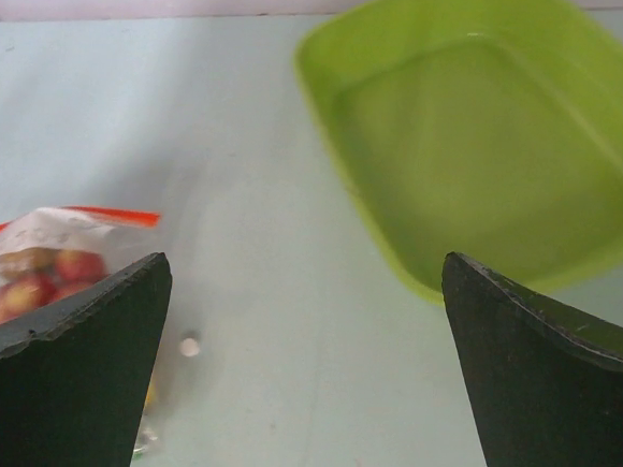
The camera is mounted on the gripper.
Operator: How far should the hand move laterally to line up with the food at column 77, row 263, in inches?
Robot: 7.2in to the left
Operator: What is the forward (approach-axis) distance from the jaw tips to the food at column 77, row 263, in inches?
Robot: about 4.6in
